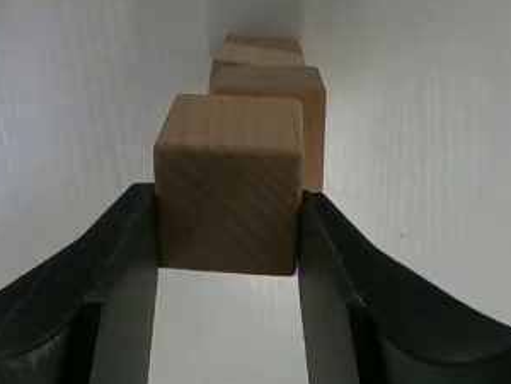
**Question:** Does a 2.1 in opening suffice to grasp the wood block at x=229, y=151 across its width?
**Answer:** Yes

